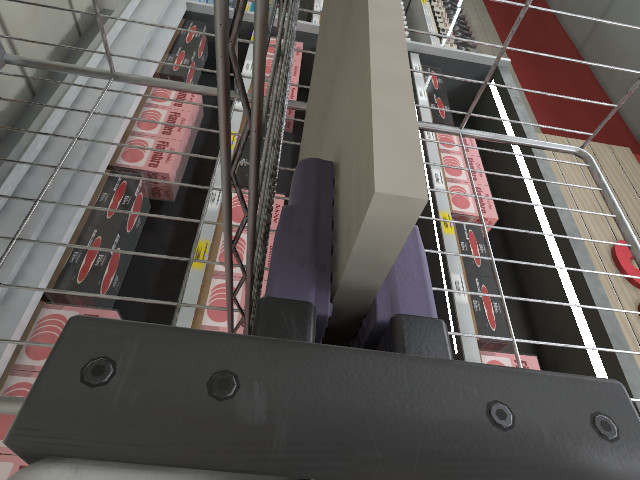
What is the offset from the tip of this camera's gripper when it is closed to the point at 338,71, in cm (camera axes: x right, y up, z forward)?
(0.1, 5.3, 2.2)

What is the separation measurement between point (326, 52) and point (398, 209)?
0.241m

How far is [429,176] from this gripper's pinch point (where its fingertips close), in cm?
134.9

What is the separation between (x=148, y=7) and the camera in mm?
1613

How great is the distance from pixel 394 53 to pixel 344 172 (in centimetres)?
2.7

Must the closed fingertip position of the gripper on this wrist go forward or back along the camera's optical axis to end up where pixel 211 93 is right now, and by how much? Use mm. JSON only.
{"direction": "forward", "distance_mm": 906}

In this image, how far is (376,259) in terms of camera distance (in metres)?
0.072

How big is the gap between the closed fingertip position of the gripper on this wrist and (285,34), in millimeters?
302

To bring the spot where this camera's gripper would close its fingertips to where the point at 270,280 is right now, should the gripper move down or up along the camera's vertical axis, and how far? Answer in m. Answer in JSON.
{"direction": "down", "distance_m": 0.017}

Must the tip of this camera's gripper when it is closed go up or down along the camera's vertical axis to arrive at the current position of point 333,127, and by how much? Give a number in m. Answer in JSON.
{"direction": "up", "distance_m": 0.029}

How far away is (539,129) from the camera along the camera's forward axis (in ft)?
9.919

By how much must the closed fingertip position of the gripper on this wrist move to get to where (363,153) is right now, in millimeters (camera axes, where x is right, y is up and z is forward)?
(2, 6, -58)

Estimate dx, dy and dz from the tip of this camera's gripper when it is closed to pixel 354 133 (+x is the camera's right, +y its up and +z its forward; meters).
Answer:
(0.002, 0.014, -0.043)

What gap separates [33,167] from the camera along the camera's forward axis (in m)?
1.060

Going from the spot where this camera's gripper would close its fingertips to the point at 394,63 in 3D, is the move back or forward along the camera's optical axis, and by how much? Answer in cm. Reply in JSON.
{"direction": "back", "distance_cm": 5.0}

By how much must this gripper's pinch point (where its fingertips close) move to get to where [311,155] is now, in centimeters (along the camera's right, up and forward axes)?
(-1.1, 4.8, 14.6)

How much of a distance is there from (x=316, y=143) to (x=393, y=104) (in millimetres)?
166

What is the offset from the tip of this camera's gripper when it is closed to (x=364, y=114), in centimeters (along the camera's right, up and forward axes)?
(0.3, 1.5, -5.3)

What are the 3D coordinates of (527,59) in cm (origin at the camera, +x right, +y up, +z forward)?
(188.6, 164.1, 374.0)

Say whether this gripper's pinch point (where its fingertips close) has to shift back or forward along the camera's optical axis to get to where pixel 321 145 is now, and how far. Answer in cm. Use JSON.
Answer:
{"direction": "forward", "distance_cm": 5.8}
